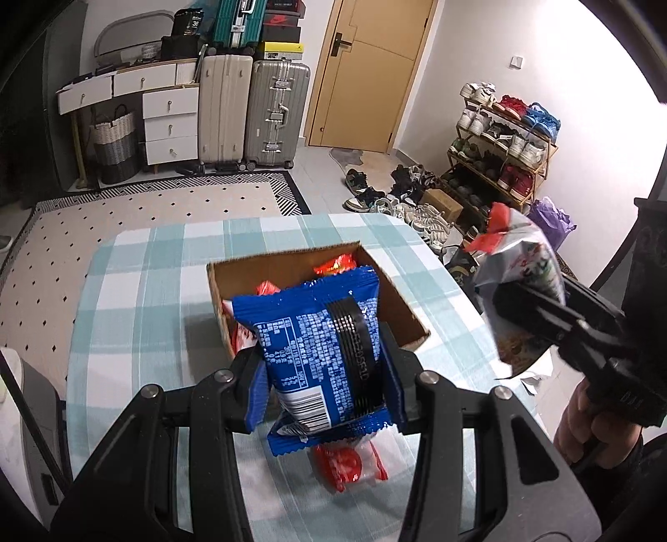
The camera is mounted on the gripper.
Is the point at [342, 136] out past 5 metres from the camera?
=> No.
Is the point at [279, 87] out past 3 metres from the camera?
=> No.
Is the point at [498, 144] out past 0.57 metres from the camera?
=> Yes.
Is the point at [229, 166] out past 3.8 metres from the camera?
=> No.
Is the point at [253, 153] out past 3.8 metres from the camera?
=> No.
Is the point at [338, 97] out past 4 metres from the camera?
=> No.
